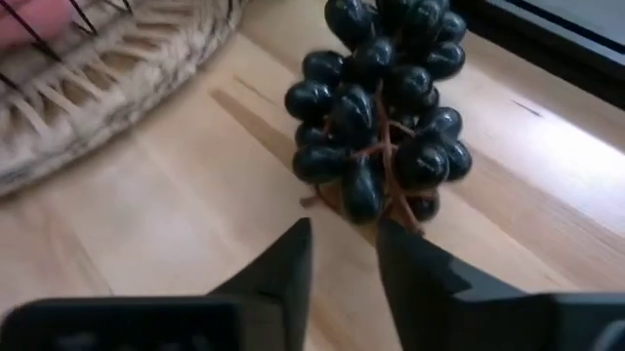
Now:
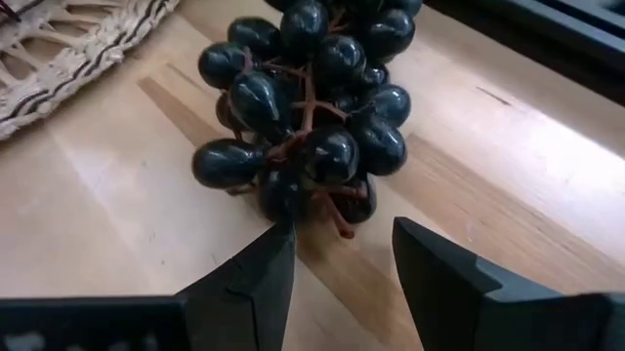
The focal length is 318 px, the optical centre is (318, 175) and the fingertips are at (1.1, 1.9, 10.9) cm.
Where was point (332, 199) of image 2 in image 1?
[407, 202]
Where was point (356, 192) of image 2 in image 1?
[431, 196]
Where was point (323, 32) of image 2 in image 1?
[392, 63]
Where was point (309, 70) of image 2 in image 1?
[378, 94]
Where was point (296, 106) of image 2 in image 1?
[378, 124]
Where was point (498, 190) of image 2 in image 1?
[537, 190]
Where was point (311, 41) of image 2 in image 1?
[383, 71]
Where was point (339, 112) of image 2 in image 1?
[407, 129]
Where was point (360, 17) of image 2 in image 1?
[418, 47]
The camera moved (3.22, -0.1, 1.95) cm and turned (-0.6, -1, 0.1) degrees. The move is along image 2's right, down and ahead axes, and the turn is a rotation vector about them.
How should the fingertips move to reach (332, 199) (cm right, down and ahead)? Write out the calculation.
Match in image 1: (407, 202)
Lens distortion: small
With the camera's turn undone = (407, 202) rotated by (0.6, 1, -0.1) degrees = (413, 199)
Shift in x = 413 − 332 = 81 px
Pixels from centre = 413 − 318 = 95 px
Depth = (focal length × move right − pixels from centre × move ahead) ÷ shift = (318 × 3.22 − 95 × 1.95) ÷ 81 = (1023.96 − 185.25) ÷ 81 = 838.71 ÷ 81 = 10.4 cm
Right of the camera = (x − centre x) × depth ÷ focal length = (332 − 318) × 10.4 ÷ 318 = 0.5 cm
Down from the camera = (y − centre y) × depth ÷ focal length = (199 − 175) × 10.4 ÷ 318 = 0.8 cm
From the fingertips = (right, down, depth) − fingertips = (0.5, 0.8, 10.4) − (1.1, 1.9, 10.9) = (-0.6, -1.1, -0.5) cm
If I closed now, would that point be between the fingertips? maybe
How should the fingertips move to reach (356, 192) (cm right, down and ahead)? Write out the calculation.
Match in image 1: (431, 196)
Lens distortion: small
With the camera's turn undone = (431, 196) rotated by (0.6, 1, -0.1) degrees = (437, 193)
Shift in x = 437 − 356 = 81 px
Pixels from centre = 437 − 318 = 119 px
Depth = (focal length × move right − pixels from centre × move ahead) ÷ shift = (318 × 3.22 − 119 × 1.95) ÷ 81 = (1023.96 − 232.05) ÷ 81 = 791.91 ÷ 81 = 9.8 cm
Right of the camera = (x − centre x) × depth ÷ focal length = (356 − 318) × 9.8 ÷ 318 = 1.2 cm
Down from the camera = (y − centre y) × depth ÷ focal length = (192 − 175) × 9.8 ÷ 318 = 0.5 cm
From the fingertips = (right, down, depth) − fingertips = (1.2, 0.5, 9.8) − (1.1, 1.9, 10.9) = (0.1, -1.4, -1.1) cm
If I closed now, would that point be between the fingertips? maybe
